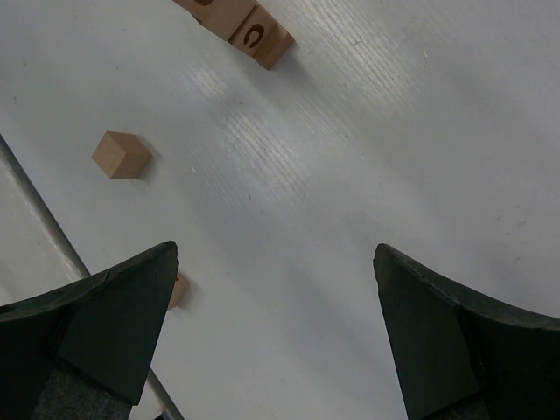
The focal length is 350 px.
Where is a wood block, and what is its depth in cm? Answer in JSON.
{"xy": [121, 155], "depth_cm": 28.3}
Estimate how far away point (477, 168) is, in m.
0.22
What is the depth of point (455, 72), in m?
0.22
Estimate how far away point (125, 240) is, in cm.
33.0
